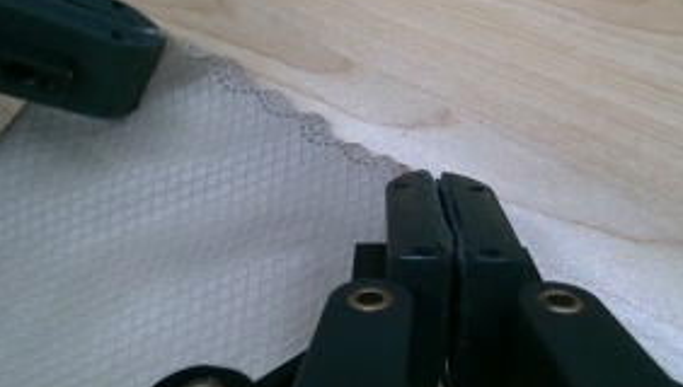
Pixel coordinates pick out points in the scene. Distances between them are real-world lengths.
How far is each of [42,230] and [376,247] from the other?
0.076 m

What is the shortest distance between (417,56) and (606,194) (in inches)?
2.48

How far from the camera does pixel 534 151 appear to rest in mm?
127

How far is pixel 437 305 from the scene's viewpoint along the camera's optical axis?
3.03 inches

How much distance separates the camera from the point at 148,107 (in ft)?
0.416

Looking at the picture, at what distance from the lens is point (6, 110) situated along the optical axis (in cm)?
16.4

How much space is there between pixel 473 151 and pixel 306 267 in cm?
5.4

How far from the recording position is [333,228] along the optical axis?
0.109 metres

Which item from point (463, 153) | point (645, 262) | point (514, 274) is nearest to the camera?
point (514, 274)

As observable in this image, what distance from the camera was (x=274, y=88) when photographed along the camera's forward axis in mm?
150

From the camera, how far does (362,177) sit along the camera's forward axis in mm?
113

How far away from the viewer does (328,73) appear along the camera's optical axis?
0.149 meters

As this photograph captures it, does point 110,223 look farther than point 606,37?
No

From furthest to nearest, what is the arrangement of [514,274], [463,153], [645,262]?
1. [463,153]
2. [645,262]
3. [514,274]

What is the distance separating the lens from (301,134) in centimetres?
12.3

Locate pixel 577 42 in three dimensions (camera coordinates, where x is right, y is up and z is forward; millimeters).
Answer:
(65, 42, 140)

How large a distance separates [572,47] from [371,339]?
0.113 m

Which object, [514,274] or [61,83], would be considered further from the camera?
[61,83]

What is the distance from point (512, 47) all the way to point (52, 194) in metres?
0.120

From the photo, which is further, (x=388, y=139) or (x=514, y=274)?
(x=388, y=139)

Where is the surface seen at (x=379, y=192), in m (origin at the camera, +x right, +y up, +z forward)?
(0.008, 0.000, 0.111)

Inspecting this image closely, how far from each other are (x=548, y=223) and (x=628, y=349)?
6.1 cm

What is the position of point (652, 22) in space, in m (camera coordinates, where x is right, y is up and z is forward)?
(0.087, 0.048, 0.139)
